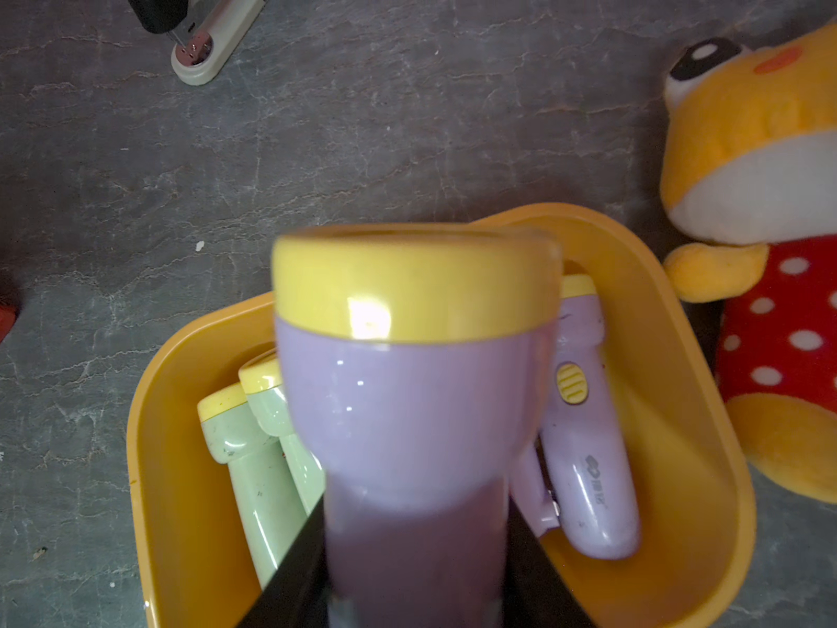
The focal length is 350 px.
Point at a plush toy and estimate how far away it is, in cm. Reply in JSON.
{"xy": [789, 168], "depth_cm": 14.5}
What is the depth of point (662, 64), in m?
0.231
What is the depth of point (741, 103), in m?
0.156
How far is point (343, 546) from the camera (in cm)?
6.6
